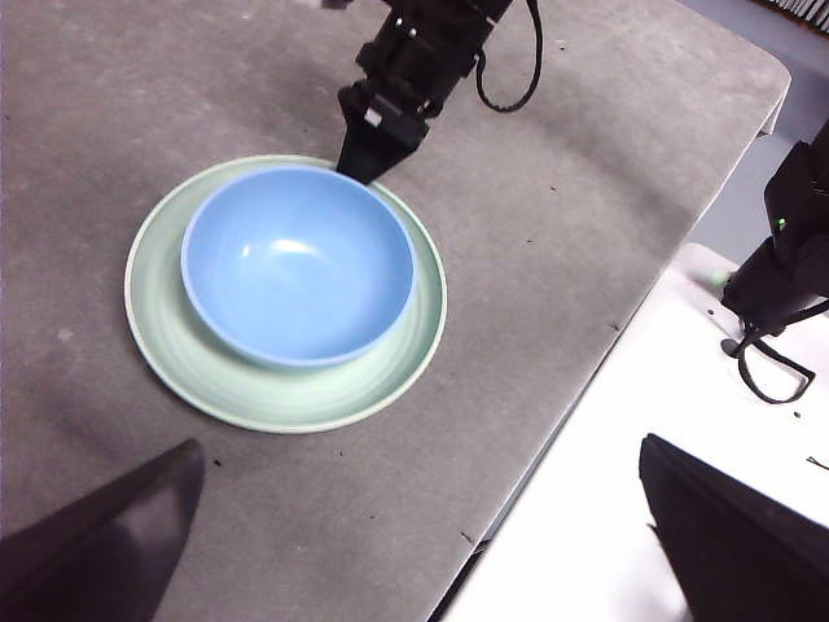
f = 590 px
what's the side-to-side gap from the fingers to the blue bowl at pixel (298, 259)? left by 98 mm
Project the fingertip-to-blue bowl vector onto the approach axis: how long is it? 332 mm
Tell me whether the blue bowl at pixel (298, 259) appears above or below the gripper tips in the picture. above
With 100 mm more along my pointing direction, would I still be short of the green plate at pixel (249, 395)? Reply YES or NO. YES
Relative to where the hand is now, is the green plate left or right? left
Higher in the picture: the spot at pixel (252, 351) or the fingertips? the spot at pixel (252, 351)
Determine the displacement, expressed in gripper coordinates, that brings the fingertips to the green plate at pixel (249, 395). left by 113 mm, then down by 111 mm, then forward by 228 mm
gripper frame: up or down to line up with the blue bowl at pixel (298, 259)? down
